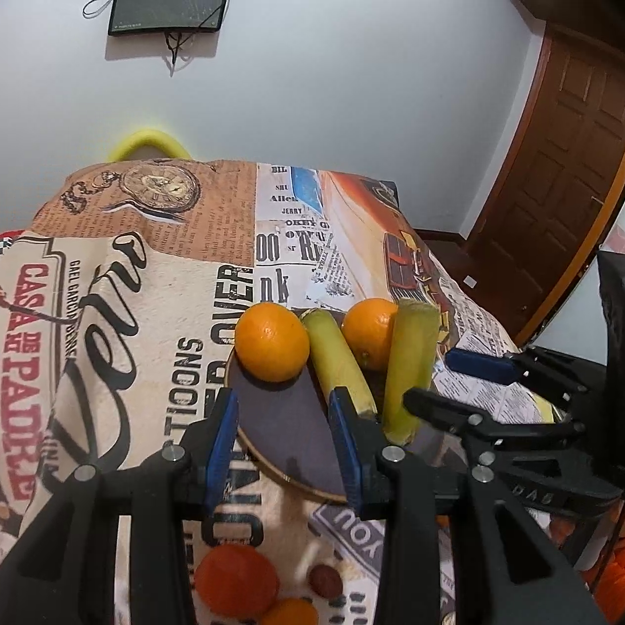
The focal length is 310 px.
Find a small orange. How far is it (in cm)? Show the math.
Location: (272, 342)
Edges: (272, 302), (272, 381)
Size in pixels = 381 - 302 = 79 px
Real size: about 6.0 cm
Depth = focal length * real size / size in pixels = 310 * 6.0 / 79 = 23.5 cm
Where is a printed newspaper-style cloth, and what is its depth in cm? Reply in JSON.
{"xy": [154, 255], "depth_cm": 32.6}
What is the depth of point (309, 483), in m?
0.176
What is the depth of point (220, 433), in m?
0.088
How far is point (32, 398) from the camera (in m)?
0.174
